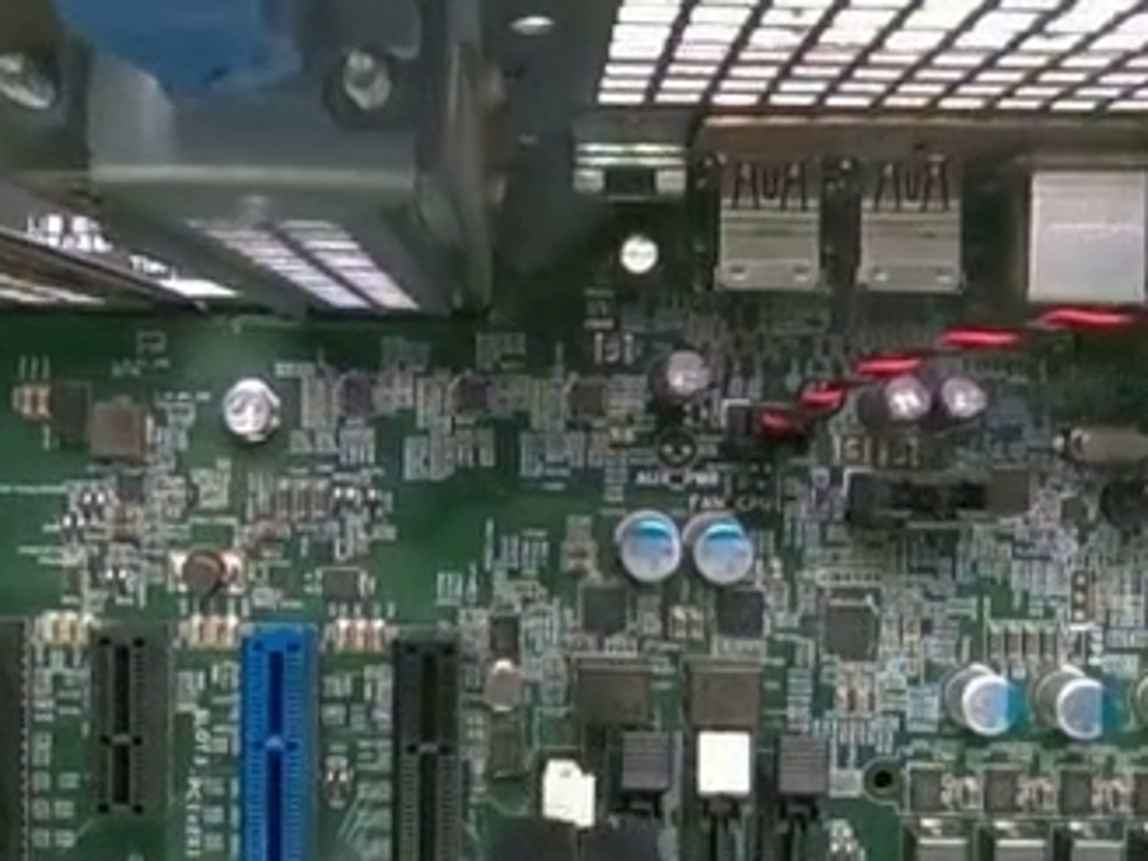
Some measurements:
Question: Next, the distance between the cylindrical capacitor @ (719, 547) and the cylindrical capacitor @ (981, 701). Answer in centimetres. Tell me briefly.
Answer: Estimated: 4.1 centimeters.

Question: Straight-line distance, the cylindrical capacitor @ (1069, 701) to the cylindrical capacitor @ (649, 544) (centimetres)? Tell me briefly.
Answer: Just about 6.0 centimeters.

